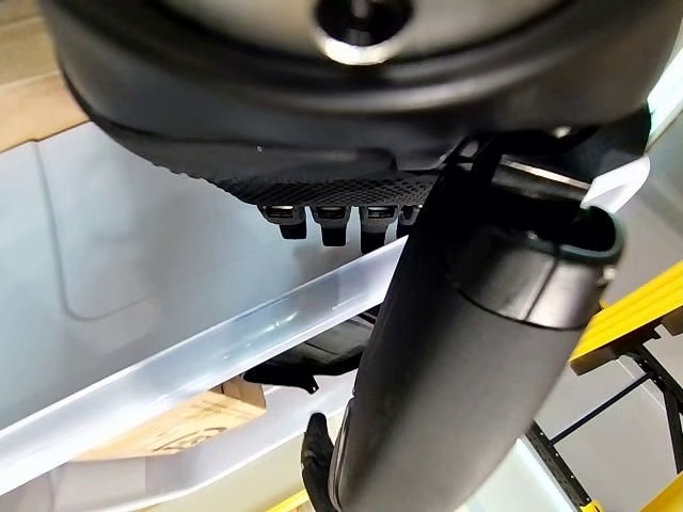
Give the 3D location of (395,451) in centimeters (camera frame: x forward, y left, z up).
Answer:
(7.4, -0.9, -4.1)

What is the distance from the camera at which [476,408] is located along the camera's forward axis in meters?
0.064

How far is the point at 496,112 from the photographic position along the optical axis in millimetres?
49

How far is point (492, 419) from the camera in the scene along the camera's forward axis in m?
0.065

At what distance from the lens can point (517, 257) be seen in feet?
0.172

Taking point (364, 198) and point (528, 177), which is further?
point (364, 198)

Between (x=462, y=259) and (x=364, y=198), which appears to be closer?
(x=462, y=259)

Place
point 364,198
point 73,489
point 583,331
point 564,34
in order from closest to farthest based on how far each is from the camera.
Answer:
point 564,34
point 583,331
point 364,198
point 73,489

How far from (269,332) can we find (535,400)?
133 mm

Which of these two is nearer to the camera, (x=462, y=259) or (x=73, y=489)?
(x=462, y=259)

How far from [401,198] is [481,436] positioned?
6.1 cm

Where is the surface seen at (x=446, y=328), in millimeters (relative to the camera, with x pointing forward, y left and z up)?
(60, -17, -10)

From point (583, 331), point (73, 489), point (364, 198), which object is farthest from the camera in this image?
point (73, 489)

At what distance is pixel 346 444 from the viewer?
8.8cm

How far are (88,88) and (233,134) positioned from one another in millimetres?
22

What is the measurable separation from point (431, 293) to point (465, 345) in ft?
0.036

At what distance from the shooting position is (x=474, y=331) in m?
0.058

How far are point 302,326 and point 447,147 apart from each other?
0.437 feet

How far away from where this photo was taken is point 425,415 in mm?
67

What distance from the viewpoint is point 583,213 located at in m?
0.056

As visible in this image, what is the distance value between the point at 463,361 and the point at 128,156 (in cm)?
33.3

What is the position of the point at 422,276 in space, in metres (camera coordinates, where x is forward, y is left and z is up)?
(0.062, -0.013, -0.001)

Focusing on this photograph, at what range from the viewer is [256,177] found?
66 millimetres
